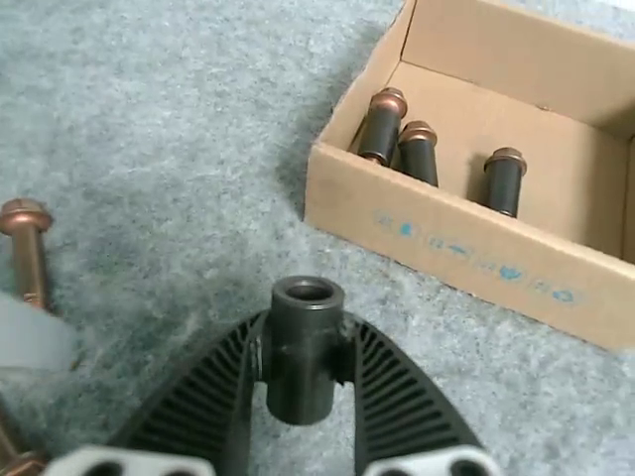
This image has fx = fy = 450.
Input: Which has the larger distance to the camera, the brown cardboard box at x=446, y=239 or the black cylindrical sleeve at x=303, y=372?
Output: brown cardboard box
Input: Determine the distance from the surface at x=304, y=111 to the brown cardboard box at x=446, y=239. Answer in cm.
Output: 12.1
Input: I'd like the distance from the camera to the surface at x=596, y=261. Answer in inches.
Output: 6.1
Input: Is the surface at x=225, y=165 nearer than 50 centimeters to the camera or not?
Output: yes
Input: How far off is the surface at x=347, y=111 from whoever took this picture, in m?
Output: 0.201
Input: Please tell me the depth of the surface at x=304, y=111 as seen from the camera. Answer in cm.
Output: 25.4
